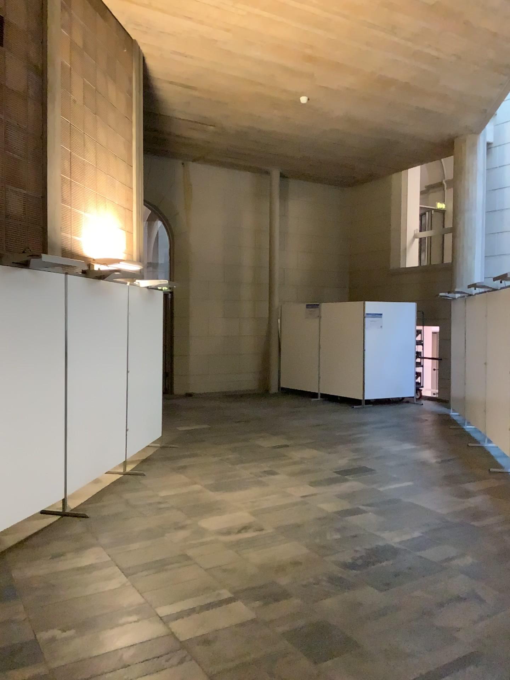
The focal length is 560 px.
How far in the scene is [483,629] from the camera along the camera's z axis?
2.89 meters

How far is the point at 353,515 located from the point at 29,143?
3.89 metres

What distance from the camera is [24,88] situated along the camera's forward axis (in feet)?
14.4

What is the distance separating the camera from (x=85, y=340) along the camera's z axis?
15.7 feet

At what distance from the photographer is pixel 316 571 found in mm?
3496

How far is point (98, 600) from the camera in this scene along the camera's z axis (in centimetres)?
311

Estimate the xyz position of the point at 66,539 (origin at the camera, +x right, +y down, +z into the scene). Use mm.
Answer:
(-1317, 1451, 3965)

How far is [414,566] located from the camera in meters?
3.58

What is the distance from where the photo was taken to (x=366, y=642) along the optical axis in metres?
2.75

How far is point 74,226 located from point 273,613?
3.54 m

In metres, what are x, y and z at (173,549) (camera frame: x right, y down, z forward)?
(-0.55, 1.46, 3.79)

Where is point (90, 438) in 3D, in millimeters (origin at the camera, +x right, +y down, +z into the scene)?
(-1432, 925, 4941)

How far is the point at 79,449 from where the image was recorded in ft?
15.5

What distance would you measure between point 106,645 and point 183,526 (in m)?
1.53

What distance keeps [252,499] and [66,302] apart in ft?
7.35

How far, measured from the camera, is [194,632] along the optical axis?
9.22 ft
